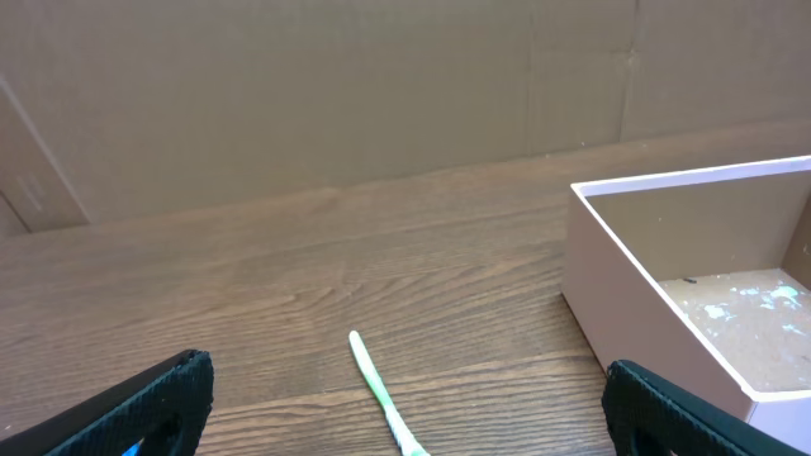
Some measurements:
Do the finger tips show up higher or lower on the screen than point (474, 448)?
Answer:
The finger tips are higher in the image.
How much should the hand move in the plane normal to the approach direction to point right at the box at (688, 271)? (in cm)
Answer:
The gripper should go 24 cm to the right and 11 cm down.
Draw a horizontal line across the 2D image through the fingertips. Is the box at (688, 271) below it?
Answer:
No.
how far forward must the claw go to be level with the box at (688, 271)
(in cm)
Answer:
22 cm along the approach axis.
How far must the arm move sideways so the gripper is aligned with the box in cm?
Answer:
Something like 24 cm to the right.
